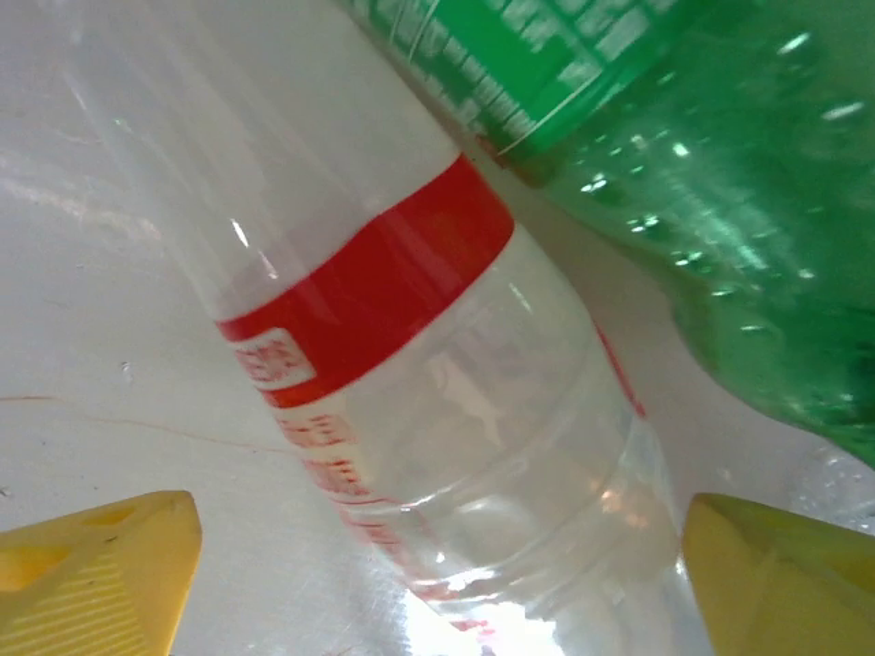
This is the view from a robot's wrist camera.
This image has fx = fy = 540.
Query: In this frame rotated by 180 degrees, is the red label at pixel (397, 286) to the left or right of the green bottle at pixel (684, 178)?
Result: right
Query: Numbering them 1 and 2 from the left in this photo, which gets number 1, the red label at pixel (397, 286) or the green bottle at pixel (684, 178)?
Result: the red label
